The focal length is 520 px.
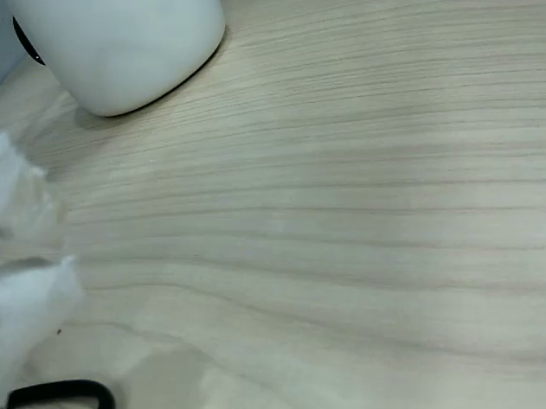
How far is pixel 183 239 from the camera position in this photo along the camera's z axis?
9.4 cm

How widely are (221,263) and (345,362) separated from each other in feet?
0.100

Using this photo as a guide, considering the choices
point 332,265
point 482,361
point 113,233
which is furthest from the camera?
point 113,233

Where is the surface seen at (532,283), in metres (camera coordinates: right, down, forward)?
(0.032, 0.010, 0.057)

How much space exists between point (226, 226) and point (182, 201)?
0.053 ft

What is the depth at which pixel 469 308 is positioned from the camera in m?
0.059

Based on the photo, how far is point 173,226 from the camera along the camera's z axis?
0.321 ft

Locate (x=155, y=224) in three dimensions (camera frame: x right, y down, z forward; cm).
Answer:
(-2.4, 0.4, 10.1)

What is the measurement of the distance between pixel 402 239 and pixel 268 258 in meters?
0.022

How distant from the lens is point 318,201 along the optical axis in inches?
3.31

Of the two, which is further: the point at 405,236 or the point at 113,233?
the point at 113,233

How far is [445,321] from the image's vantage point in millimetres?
59

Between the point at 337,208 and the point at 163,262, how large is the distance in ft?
0.110

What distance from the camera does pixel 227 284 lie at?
0.081 meters

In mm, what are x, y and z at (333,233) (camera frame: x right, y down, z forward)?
(9, 4, 78)

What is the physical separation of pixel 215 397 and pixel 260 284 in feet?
0.063

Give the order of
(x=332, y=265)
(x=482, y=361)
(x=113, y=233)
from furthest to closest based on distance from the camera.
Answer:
(x=113, y=233) > (x=332, y=265) > (x=482, y=361)

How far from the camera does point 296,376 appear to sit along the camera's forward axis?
0.064 metres

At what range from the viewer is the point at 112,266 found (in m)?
0.099

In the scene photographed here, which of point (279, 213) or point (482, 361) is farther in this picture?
point (279, 213)

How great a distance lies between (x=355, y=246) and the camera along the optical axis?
2.92 inches
